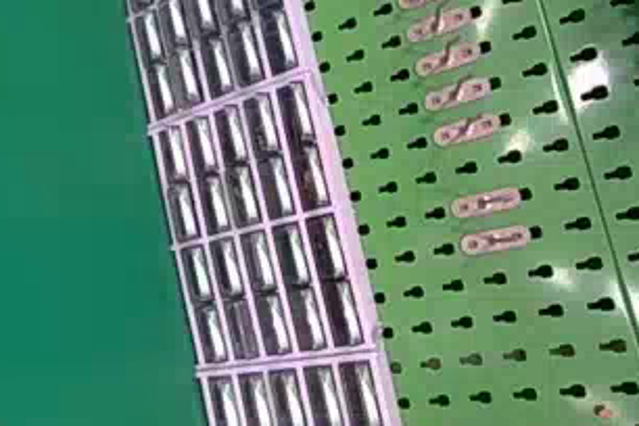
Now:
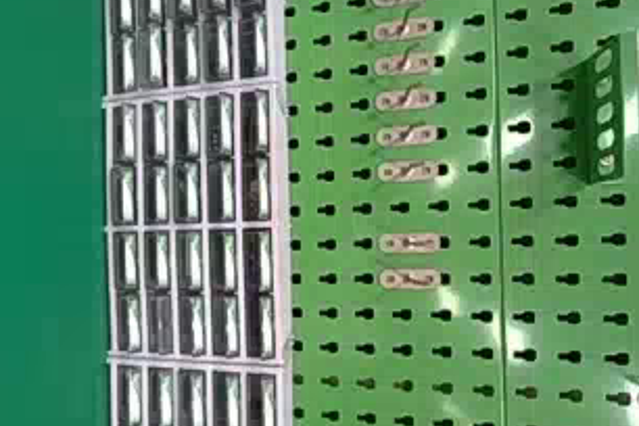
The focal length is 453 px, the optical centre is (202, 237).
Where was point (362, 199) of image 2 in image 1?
[423, 169]
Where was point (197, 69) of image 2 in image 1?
[230, 78]
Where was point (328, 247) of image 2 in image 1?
[399, 225]
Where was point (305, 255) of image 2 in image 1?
[376, 238]
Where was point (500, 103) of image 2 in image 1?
[554, 36]
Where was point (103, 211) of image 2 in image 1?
[167, 232]
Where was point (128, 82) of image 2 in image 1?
[168, 107]
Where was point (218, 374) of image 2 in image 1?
[309, 371]
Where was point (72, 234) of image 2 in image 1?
[141, 256]
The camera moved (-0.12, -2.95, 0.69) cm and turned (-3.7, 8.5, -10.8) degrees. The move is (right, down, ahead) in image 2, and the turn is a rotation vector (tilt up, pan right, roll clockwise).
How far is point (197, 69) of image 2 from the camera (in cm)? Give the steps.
In image 1: (230, 78)
Lens distortion: small
Corrected for the turn = (230, 78) rotated by (3.7, -8.5, 10.8) degrees = (196, 47)
Shift in y = 47 − 69 = -22 px
Pixels from centre = 47 − 237 = -190 px
Depth = (focal length × move down − pixels from centre × move ahead) / shift = (453 × (-2.95) − (-190) × 0.69) / (-22) = (-1336.35 − (-131.1)) / (-22) = -1205.25 / (-22) = 54.8 cm
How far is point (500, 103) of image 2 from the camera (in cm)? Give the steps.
In image 1: (554, 36)
Lens distortion: small
Corrected for the turn = (554, 36) rotated by (3.7, -8.5, 10.8) degrees = (494, 82)
Shift in y = 82 − 103 = -21 px
Pixels from centre = 82 − 237 = -155 px
Depth = (focal length × move down − pixels from centre × move ahead) / shift = (453 × (-2.95) − (-155) × 0.69) / (-21) = (-1336.35 − (-106.95)) / (-21) = -1229.4 / (-21) = 58.5 cm
